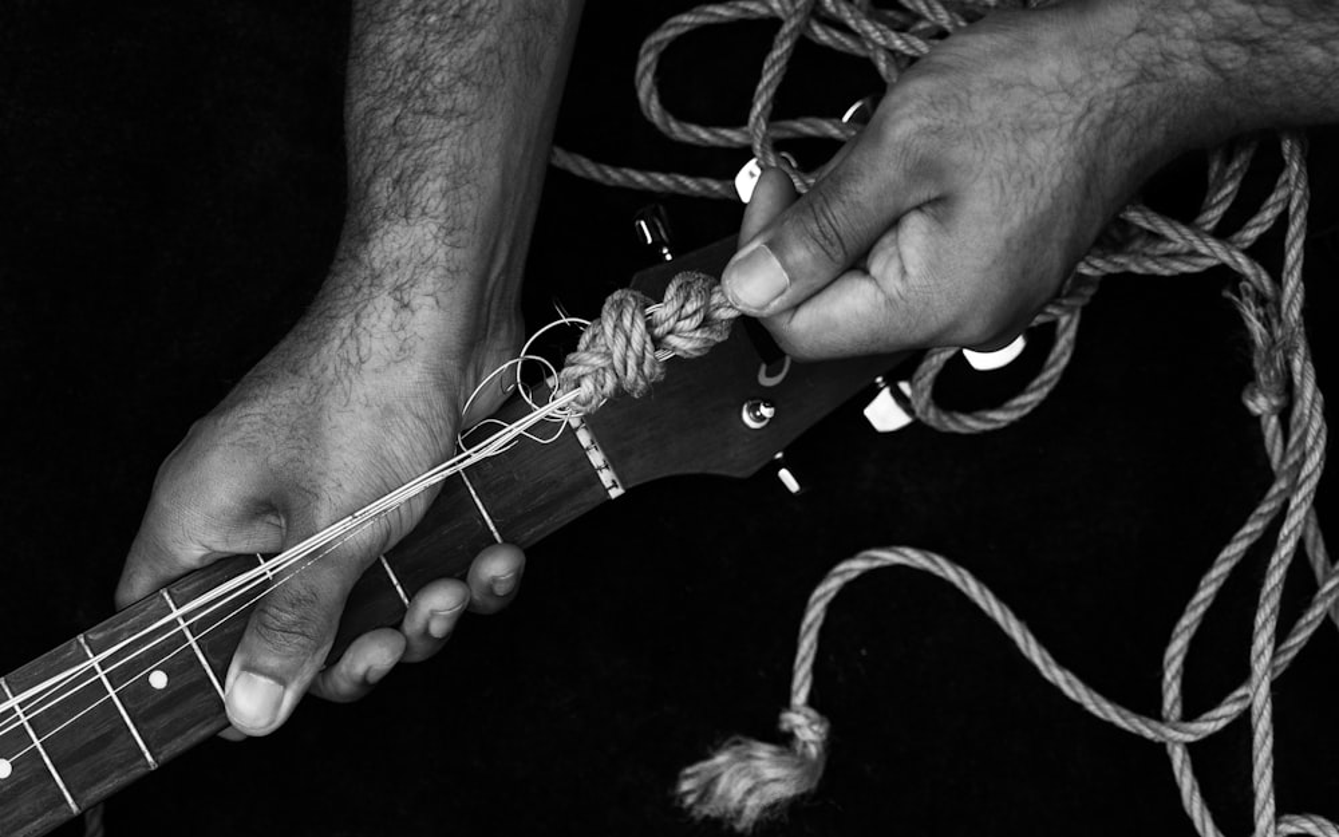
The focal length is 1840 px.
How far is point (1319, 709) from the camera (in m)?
0.648
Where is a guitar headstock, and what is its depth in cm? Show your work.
Position in the image: (723, 398)
Endpoints: (597, 438), (900, 355)
Apparent size = √((900 - 597)² + (438 - 355)²) = 314 px
True size ≈ 9.6 cm
Depth = focal length · true size / apparent size = 1840 · 9.6 / 314 = 56.3 cm
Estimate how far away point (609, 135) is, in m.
0.660
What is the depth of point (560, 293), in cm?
64.6
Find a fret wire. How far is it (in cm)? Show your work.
Position in the image: (118, 705)
Endpoints: (79, 635), (155, 769)
Apparent size = √((155 - 79)² + (769 - 635)²) = 154 px
True size ≈ 4.4 cm
Depth = focal length · true size / apparent size = 1840 · 4.4 / 154 = 52.6 cm
